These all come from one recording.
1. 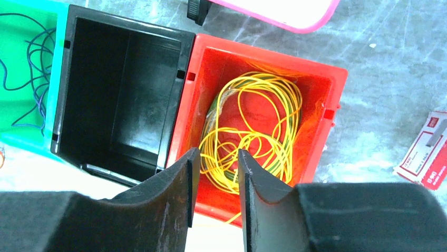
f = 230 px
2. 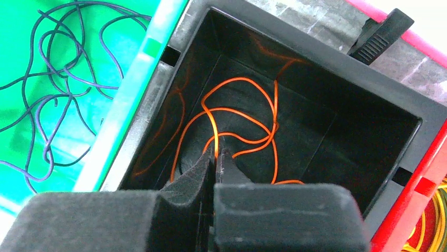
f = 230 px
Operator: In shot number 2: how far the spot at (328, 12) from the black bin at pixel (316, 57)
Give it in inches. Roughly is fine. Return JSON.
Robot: {"value_in": 4}
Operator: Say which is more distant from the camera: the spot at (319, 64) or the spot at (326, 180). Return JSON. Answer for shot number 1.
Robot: {"value": "spot at (326, 180)"}
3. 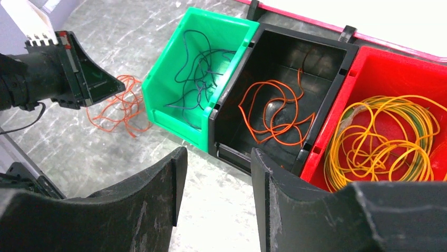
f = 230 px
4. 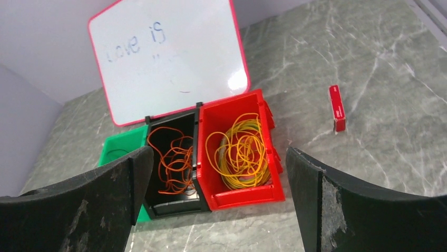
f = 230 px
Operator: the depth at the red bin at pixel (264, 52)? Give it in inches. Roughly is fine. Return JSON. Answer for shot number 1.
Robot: {"value_in": 7}
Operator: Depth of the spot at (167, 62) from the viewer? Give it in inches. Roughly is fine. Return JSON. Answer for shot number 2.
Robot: {"value_in": 4}
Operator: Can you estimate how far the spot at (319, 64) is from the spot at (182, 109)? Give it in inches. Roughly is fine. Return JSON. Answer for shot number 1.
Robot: {"value_in": 4}
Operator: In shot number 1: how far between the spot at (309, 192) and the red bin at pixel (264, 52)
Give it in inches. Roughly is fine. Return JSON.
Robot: {"value_in": 6}
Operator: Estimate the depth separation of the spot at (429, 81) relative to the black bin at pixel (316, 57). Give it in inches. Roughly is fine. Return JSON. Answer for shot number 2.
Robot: {"value_in": 3}
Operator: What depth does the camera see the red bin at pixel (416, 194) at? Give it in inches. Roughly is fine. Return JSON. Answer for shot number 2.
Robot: {"value_in": 4}
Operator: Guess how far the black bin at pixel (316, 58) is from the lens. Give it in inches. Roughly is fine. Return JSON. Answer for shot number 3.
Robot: {"value_in": 11}
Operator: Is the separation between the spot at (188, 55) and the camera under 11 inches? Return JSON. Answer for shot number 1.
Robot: {"value": true}
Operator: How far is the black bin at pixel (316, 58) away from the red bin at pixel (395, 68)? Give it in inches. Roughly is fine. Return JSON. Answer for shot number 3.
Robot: {"value_in": 3}
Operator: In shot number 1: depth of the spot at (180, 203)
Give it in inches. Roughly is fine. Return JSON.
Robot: {"value_in": 4}
